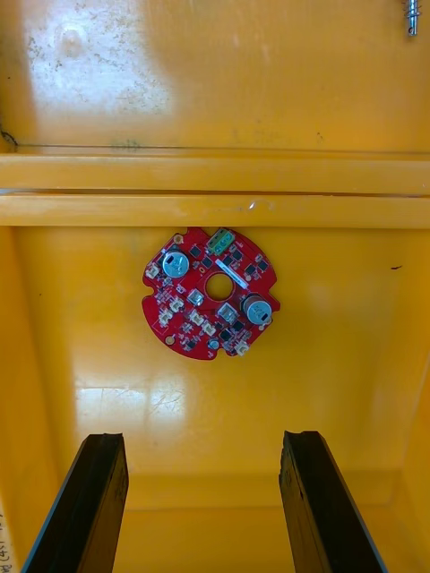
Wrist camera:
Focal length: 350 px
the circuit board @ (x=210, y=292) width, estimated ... 9 cm
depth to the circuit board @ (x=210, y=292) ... 24 cm
